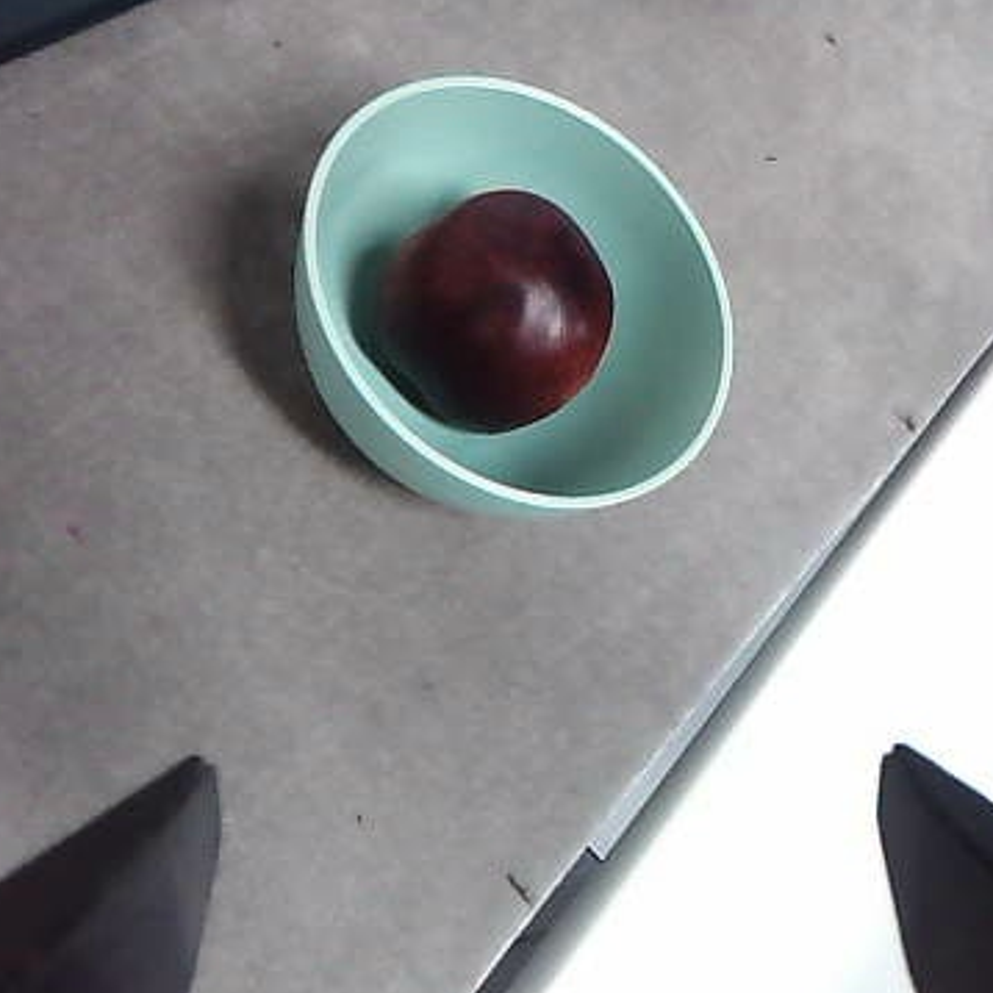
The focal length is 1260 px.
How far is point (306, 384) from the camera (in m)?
0.344
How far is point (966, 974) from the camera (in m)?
0.100
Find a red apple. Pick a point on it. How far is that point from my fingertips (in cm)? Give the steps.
Where the fingertips would meet: at (563, 786), depth ≈ 12.3 cm
Red apple: at (497, 295), depth ≈ 31.1 cm
Forward = object depth − fingertip depth = 31.1 − 12.3 = 18.8 cm
Right of the fingertips ≈ -1.5 cm
Down from the fingertips ≈ -7.6 cm
Total distance = √(forward² + right² + down²) = √(18.8² + (-1.5)² + (-7.6)²) = 20.3 cm
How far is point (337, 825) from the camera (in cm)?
30.7
